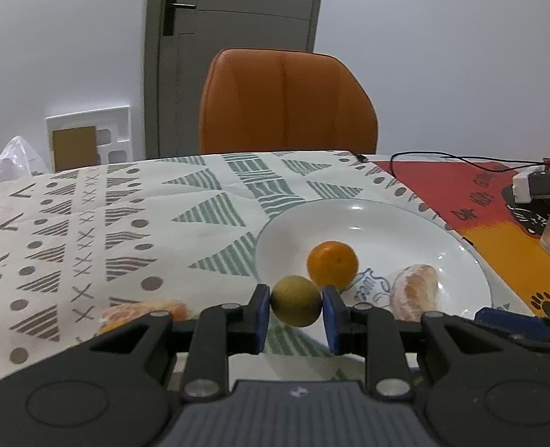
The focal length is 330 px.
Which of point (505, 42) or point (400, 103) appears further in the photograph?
point (400, 103)

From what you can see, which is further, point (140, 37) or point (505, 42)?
point (140, 37)

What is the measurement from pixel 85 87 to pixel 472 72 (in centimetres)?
163.6

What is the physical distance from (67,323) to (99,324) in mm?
28

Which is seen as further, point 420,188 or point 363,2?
point 363,2

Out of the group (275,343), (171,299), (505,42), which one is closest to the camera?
(275,343)

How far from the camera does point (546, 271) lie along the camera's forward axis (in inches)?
12.92

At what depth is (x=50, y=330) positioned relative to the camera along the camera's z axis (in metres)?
0.20

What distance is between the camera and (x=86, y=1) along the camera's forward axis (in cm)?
107.2

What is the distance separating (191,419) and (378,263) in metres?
0.28

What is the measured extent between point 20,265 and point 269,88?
2.150 feet

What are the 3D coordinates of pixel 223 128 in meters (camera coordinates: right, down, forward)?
(-0.109, -0.197, 0.654)

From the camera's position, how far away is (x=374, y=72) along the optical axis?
3.965ft

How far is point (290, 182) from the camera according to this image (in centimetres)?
43.6

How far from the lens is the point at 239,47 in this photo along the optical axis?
147.9cm

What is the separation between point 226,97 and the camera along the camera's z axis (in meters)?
0.66

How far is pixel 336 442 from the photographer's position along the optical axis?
45mm

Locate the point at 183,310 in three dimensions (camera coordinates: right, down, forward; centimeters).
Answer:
(-6.9, 6.5, 23.4)

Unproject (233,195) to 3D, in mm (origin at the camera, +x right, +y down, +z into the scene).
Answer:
(-51, -34, 396)

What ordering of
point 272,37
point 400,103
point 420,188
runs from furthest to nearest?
point 272,37 > point 400,103 > point 420,188

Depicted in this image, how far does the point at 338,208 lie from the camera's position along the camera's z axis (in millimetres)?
332

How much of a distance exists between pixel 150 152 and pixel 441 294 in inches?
64.17

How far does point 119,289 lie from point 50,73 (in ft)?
5.14
